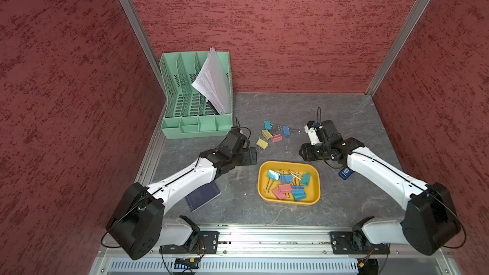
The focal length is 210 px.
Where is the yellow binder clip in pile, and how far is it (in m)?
(265, 133), 1.040 m
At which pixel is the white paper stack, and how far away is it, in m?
(213, 82), 0.961 m
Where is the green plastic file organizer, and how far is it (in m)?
(197, 85), 0.898 m
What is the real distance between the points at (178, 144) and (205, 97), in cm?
28.2
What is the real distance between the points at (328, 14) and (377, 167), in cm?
67.7
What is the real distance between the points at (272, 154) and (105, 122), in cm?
67.6
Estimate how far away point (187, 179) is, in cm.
51.3
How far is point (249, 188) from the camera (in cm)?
88.3
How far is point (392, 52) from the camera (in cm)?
102.2
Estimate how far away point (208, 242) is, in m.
0.753
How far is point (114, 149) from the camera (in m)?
0.818
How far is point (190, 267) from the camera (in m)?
0.731
